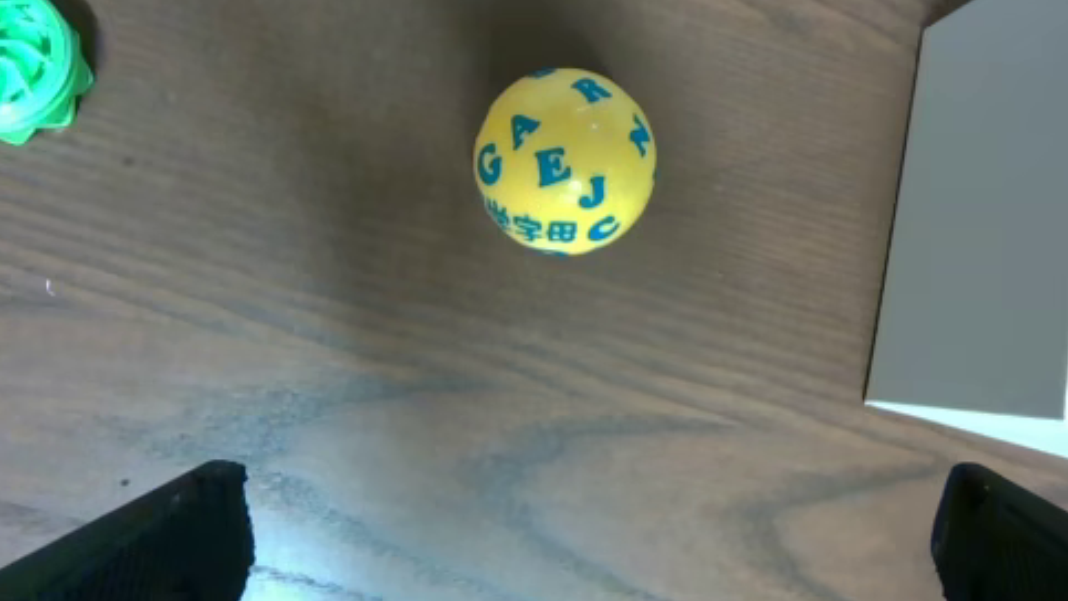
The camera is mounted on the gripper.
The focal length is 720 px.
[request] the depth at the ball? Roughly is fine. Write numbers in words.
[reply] Twenty-three centimetres.
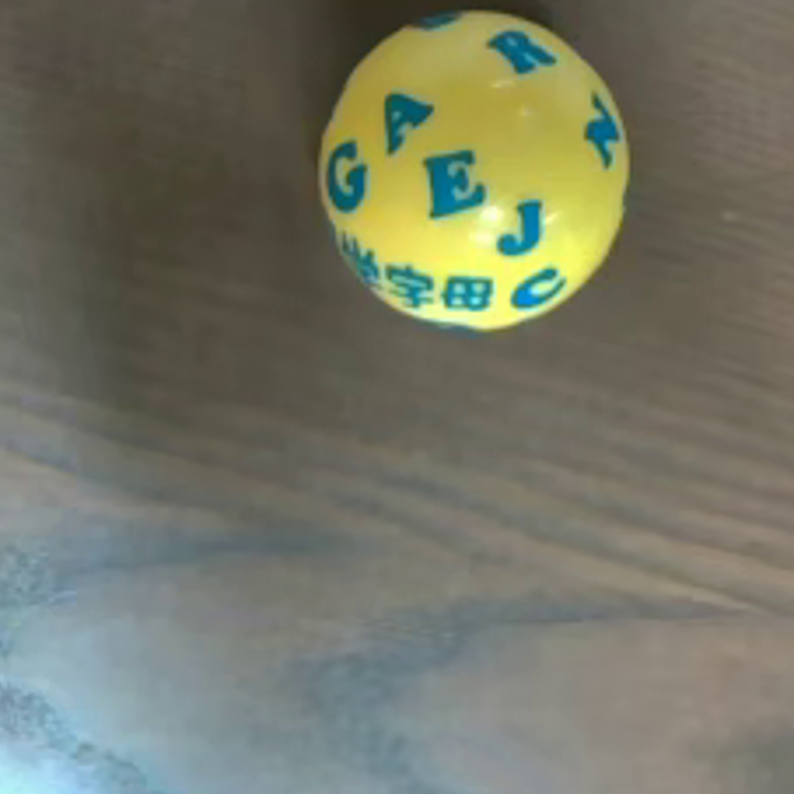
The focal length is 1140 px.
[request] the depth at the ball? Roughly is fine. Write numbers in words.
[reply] Twenty-one centimetres.
